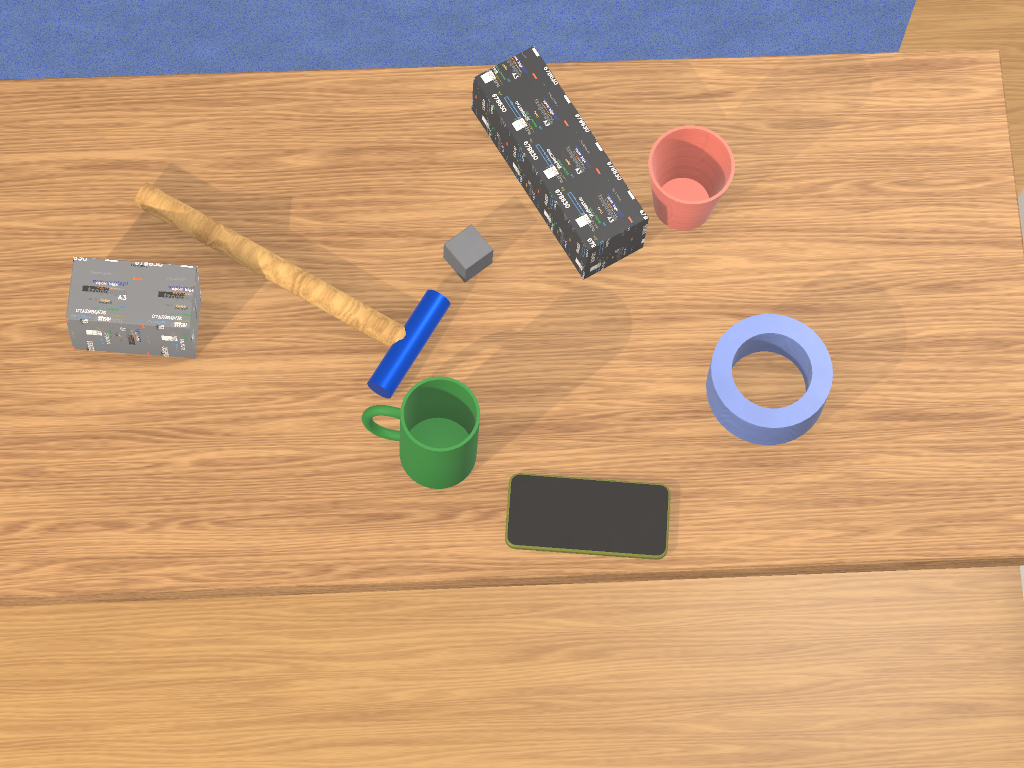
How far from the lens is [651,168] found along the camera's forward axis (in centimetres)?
296.1

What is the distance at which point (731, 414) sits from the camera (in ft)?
9.605

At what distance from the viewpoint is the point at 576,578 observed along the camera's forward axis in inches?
114.99

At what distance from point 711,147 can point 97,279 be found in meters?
0.596

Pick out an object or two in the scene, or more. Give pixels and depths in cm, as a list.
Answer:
- hammer (310,288): 297.4 cm
- mug (433,431): 295.0 cm

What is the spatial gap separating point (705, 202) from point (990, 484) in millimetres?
379

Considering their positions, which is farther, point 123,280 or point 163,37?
point 163,37

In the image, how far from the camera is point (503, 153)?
3.049 meters

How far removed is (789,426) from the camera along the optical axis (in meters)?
2.920

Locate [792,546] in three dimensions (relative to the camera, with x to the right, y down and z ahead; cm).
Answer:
(26.2, 15.2, 292.8)

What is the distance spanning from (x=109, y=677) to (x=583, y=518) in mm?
781

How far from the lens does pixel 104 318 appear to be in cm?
289.8

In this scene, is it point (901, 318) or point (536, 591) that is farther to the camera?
point (536, 591)

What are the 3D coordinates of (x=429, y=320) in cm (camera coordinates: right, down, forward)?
(-7.8, -6.0, 296.8)

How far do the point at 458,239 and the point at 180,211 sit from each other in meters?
0.268

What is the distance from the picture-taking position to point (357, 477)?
2935 millimetres

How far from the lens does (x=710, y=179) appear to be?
303.1 cm

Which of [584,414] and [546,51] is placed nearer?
[584,414]
